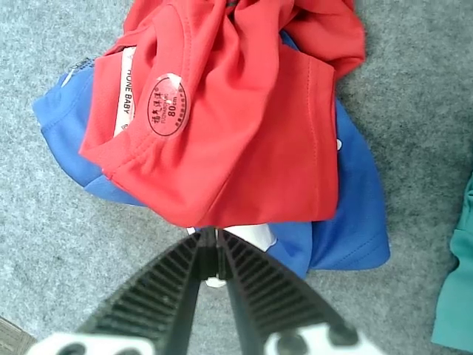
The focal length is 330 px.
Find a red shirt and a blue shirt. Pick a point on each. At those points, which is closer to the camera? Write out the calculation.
Red shirt: at (236, 111), depth ≈ 18.0 cm
Blue shirt: at (347, 222), depth ≈ 23.1 cm
Comparison: 18.0 < 23.1
Closer to the camera: red shirt
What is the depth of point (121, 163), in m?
0.177
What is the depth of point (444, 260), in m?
0.253
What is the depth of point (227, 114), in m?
0.185
